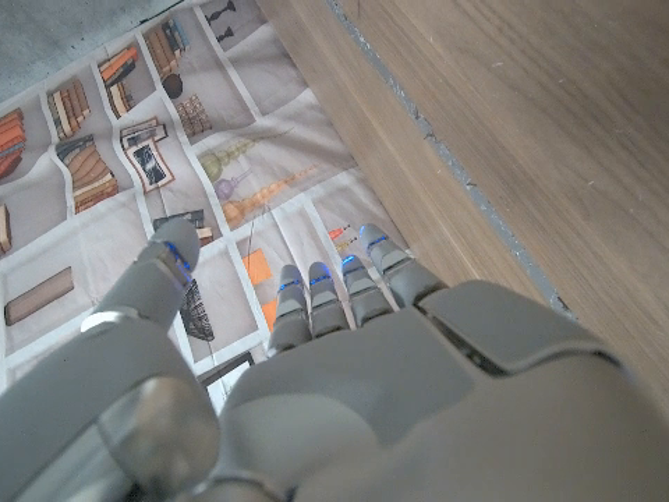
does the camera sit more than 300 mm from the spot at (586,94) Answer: no
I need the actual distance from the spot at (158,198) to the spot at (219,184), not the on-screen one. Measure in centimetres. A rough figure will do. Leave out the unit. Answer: 14
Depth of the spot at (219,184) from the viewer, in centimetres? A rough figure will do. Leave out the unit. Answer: 61
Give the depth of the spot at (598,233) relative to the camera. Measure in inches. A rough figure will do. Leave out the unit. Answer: 7
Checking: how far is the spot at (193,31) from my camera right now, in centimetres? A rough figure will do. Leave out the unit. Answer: 76
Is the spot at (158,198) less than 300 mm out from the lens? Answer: no
